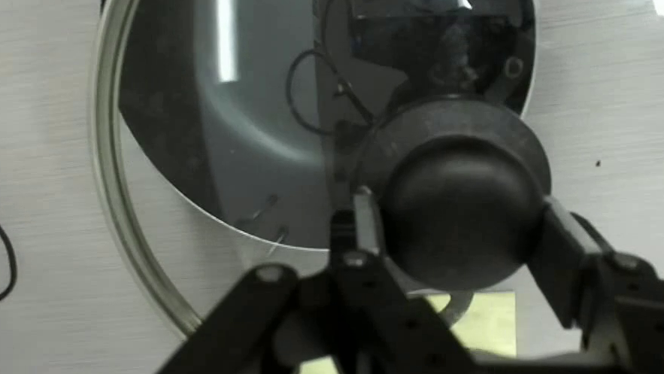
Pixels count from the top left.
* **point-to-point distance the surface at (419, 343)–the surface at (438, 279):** 0.070 m
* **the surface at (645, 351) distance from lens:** 0.090 m
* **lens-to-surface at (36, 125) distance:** 0.464 m
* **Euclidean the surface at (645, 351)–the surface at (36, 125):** 0.482 m
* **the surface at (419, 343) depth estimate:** 0.093 m
